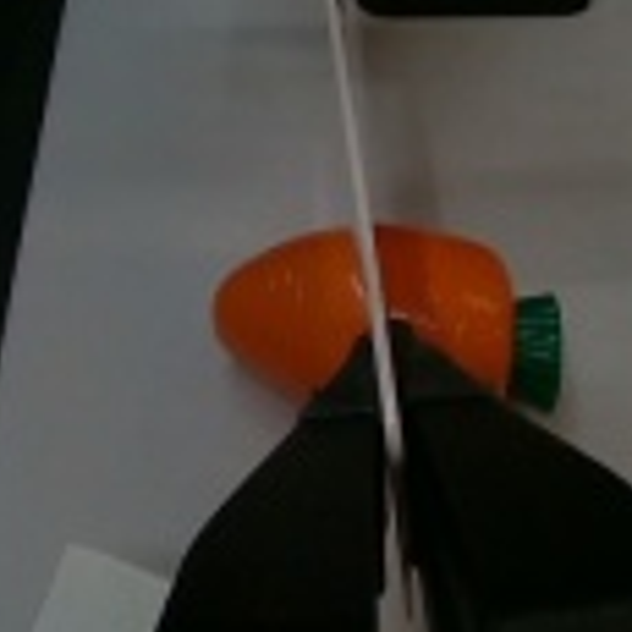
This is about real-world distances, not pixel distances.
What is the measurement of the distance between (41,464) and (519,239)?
12.1cm

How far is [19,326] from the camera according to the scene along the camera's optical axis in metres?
0.21

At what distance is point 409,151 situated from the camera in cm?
23.1

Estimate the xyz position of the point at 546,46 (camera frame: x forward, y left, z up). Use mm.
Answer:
(248, -68, 60)

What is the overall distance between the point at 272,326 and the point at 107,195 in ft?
0.22

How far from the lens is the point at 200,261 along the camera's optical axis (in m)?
0.21

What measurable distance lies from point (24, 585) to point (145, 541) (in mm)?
24

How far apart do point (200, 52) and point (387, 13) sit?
56mm

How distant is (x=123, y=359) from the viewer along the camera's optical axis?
203 mm

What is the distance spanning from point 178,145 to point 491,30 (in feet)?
0.31

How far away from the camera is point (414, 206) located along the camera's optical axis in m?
0.22

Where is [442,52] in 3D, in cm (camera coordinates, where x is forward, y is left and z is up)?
(24.7, -3.7, 5.8)

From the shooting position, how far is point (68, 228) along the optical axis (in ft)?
0.72

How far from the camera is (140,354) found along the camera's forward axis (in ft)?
0.67

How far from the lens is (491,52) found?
247mm

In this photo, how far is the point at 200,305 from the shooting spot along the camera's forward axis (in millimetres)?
210

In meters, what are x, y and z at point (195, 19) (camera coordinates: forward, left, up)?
(0.253, 0.035, 0.066)
